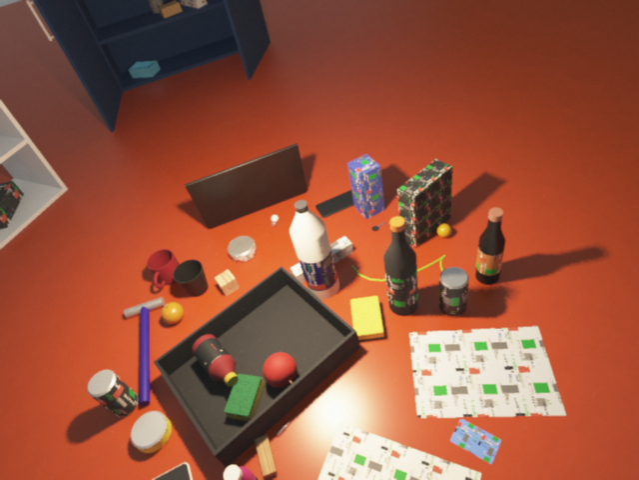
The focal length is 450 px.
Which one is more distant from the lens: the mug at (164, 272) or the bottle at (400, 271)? The mug is further.
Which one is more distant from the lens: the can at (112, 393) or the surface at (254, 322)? The surface at (254, 322) is further.
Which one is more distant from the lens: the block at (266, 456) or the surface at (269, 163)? The surface at (269, 163) is further.
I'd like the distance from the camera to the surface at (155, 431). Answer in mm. The depth is 1021 mm.
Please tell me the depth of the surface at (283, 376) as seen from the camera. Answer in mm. The surface at (283, 376) sits about 1025 mm away.
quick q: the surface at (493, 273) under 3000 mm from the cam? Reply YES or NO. YES
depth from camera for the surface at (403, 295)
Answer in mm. About 1087 mm from the camera.
